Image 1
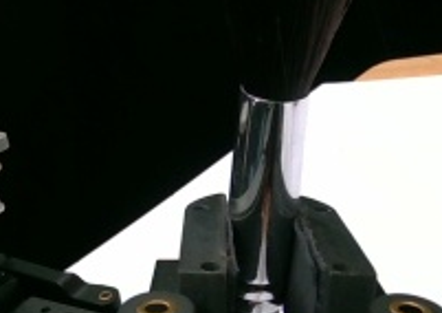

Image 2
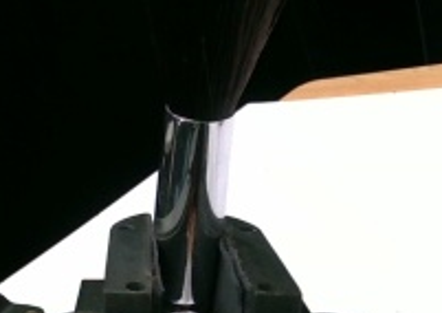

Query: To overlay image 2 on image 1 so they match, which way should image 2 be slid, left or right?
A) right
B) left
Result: A
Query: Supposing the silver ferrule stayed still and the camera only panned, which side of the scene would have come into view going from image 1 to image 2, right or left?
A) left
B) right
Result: B
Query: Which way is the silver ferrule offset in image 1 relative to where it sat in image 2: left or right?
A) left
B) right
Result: B
